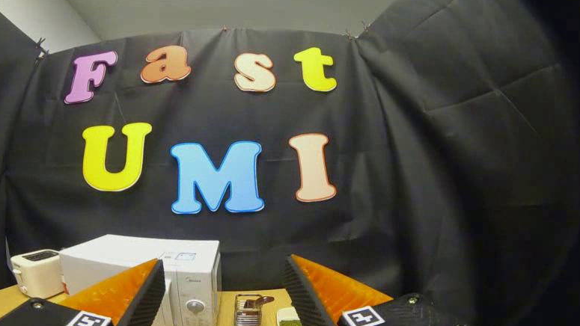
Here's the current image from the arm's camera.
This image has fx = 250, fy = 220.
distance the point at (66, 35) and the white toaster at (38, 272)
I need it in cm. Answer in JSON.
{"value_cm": 251.9}

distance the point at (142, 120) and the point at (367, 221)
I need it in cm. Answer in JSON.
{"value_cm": 104.2}

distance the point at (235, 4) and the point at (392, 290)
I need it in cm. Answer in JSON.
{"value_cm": 290.6}

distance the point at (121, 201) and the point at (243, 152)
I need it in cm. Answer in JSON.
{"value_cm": 52.8}

